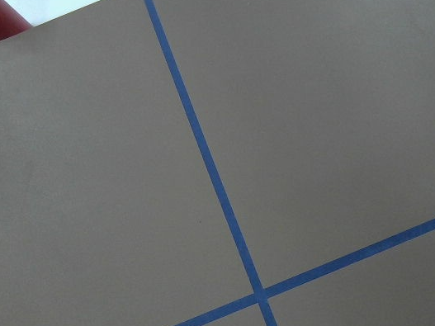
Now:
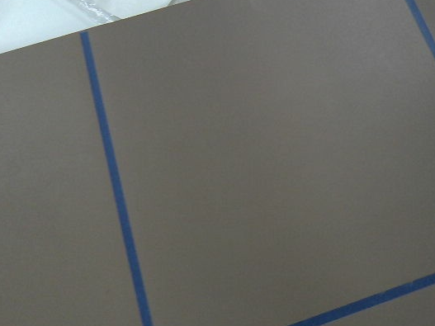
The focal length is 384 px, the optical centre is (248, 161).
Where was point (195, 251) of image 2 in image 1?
[279, 178]
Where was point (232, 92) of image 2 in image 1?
[295, 25]
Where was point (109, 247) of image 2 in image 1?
[195, 182]
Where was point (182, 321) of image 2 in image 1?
[275, 245]
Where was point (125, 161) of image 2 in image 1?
[199, 101]
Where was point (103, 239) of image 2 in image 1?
[189, 175]
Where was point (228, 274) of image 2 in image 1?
[314, 197]
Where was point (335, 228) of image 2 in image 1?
[416, 144]
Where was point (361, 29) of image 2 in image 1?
out of view
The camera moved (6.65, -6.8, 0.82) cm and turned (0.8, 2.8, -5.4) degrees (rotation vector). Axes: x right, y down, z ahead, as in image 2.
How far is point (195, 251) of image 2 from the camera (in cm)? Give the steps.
In image 1: (279, 178)
Lens distortion: small
Corrected for the turn = (279, 178) rotated by (-0.8, -2.8, 5.4) degrees = (258, 185)
Disparity in y = 185 − 251 = -66 px
Pixels from centre = 185 − 161 = 24 px
Depth = (focal length × move down − pixels from centre × move ahead) / disparity = (384 × (-6.8) − 24 × 0.82) / (-66) = (-2611.2 − 19.68) / (-66) = -2630.88 / (-66) = 39.9 cm
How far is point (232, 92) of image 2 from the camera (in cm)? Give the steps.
In image 1: (295, 25)
Lens distortion: small
Corrected for the turn = (295, 25) rotated by (-0.8, -2.8, 5.4) degrees = (288, 36)
Disparity in x = 288 − 232 = 56 px
Pixels from centre = 288 − 248 = 40 px
Depth = (focal length × move right − pixels from centre × move ahead) / disparity = (384 × 6.65 − 40 × 0.82) / 56 = (2553.6 − 32.8) / 56 = 2520.8 / 56 = 45.0 cm
